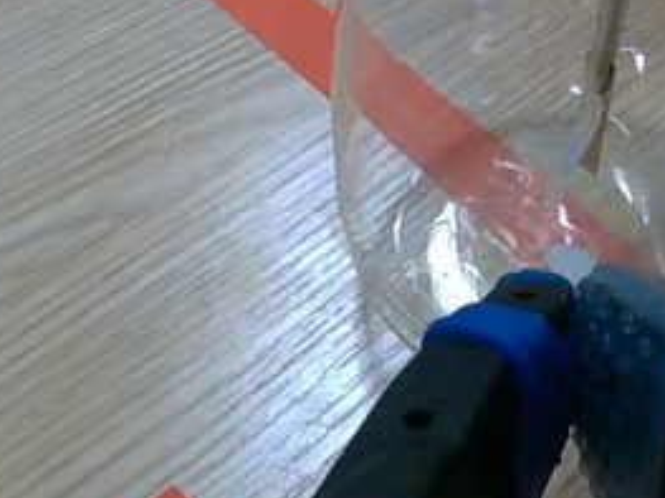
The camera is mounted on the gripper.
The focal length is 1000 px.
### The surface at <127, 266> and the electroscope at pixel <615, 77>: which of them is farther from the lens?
The surface at <127, 266>

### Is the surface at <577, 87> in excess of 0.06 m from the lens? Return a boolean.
True

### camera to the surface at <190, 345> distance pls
0.205 m

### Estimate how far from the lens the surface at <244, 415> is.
0.194 m

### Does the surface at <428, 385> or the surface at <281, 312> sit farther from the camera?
The surface at <281, 312>

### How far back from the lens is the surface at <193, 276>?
0.215 m

